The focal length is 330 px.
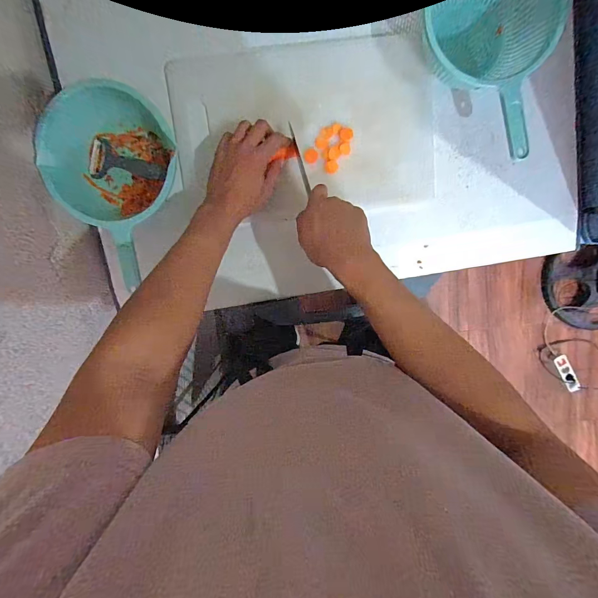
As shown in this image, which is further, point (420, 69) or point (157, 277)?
point (420, 69)

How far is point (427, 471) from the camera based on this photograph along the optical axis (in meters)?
0.226

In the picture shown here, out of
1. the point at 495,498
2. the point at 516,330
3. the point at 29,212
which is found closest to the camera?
the point at 495,498

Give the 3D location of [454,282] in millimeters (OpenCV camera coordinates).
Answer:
(661, -72, 1389)

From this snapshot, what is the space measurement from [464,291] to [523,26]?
108.2 cm

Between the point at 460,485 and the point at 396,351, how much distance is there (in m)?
0.161

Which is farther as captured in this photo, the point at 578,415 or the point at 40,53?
the point at 578,415

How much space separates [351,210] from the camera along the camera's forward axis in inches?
16.75

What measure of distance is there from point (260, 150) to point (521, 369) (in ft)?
4.910

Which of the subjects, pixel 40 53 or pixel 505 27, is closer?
pixel 505 27

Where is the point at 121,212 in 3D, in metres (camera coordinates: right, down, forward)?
(-0.286, -0.140, 0.526)

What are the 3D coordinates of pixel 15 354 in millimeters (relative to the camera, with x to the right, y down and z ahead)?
(-360, 71, 415)

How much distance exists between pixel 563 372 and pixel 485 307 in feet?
1.392

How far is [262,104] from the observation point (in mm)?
510

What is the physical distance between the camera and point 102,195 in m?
0.522

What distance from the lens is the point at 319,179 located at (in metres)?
0.518

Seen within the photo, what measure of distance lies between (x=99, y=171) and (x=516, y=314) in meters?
1.550

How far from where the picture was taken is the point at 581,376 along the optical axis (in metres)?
1.389

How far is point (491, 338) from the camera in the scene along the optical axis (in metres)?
1.413

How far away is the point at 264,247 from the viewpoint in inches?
21.53

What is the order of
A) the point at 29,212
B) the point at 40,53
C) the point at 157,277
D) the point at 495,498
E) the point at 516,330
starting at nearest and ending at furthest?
the point at 495,498
the point at 157,277
the point at 29,212
the point at 40,53
the point at 516,330

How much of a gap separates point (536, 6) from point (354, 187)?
32.2 cm

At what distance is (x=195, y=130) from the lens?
516 millimetres
